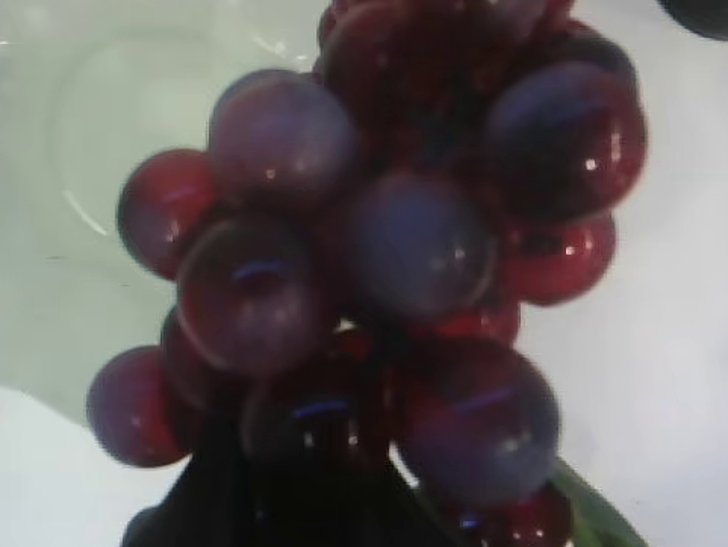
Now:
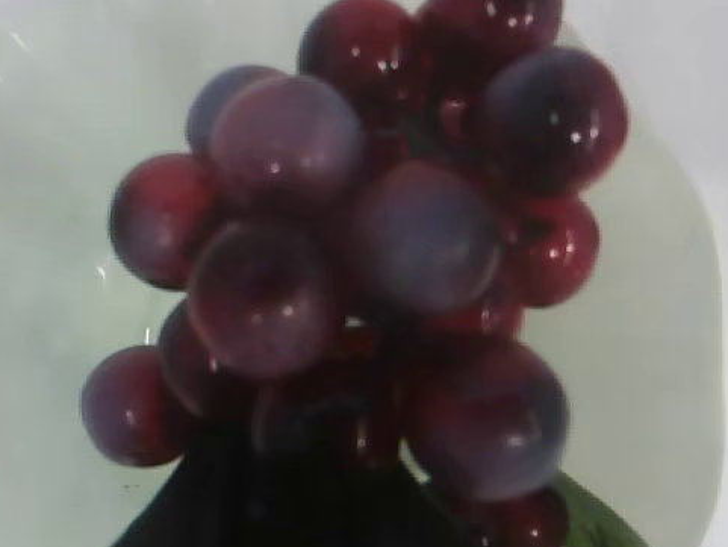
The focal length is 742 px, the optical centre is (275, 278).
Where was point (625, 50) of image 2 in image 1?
out of view
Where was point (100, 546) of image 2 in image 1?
[49, 302]
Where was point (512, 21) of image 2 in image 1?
moved
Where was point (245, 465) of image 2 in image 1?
on the gripper
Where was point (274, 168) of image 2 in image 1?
moved
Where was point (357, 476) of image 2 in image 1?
on the gripper
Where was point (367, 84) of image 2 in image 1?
moved
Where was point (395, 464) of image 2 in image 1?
on the gripper
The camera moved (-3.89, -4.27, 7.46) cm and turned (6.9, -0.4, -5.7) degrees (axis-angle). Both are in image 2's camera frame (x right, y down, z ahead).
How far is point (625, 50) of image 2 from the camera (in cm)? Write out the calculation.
Same point in image 1: out of view, so can't triangulate
Depth: about 25.8 cm
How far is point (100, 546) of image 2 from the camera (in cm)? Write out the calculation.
Same point in image 1: (49, 302)
Lens distortion: small
With the camera's turn undone = (49, 302) rotated by (-6.9, 0.4, 5.7) degrees = (47, 369)
Disparity in y = 369 - 546 = -177 px
Pixels from centre = 369 - 278 = 91 px
Depth = (focal length * move down - pixels from centre * move ahead) / disparity = (742 * (-4.27) - 91 * 7.46) / (-177) = (-3168.34 - 678.86) / (-177) = -3847.2 / (-177) = 21.7 cm
